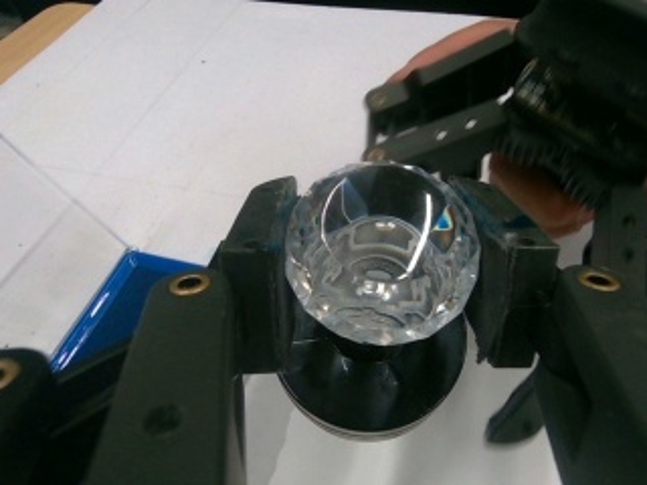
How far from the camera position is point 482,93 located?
15.8 cm

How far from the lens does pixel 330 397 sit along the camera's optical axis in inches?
3.95

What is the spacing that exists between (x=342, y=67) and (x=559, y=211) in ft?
0.941

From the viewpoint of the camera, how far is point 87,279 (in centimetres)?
26.7

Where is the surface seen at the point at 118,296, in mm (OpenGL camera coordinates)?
(-108, -29, -239)

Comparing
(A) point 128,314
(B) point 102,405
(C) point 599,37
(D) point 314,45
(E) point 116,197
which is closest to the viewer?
(B) point 102,405

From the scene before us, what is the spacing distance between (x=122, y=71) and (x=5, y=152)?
0.765 ft

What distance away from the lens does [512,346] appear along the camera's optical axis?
0.083 metres

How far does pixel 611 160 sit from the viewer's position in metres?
0.131

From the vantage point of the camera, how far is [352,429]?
3.87 inches

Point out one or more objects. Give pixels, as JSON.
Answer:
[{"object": "faceted clear glass ball", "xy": [381, 251]}]

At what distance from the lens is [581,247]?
254 mm

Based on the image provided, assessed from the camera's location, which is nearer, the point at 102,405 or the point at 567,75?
the point at 102,405

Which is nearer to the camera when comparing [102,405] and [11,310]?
[102,405]

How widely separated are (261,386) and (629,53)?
19.8 cm

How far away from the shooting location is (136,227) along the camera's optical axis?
0.951ft

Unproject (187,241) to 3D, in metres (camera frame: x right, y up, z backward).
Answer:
(-0.085, 0.001, -0.280)

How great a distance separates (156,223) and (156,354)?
246mm
